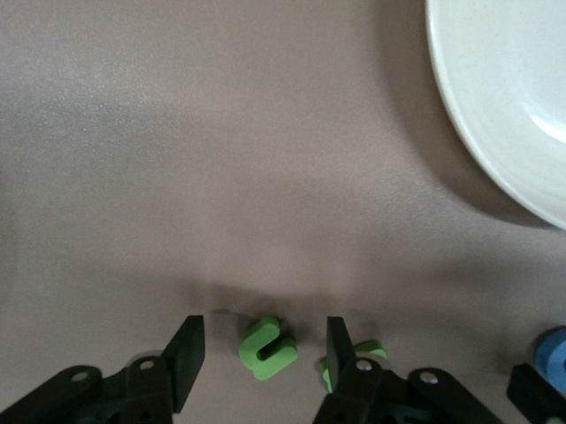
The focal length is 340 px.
Camera-to-green u-shaped letter at 266,347 range in inches? Return JSON.

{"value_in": 6.6}

Camera-to-point 110,260 range in inches? Return JSON.

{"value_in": 6.2}

Camera-to-point 264,254 range in inches? Return JSON.

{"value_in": 6.3}

Camera-to-point 475,197 range in inches? Return JSON.

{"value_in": 6.3}

Camera-to-point 234,405 range in inches? Return JSON.

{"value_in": 6.8}

Camera-to-point 309,45 range in inches? Return JSON.

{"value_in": 5.8}

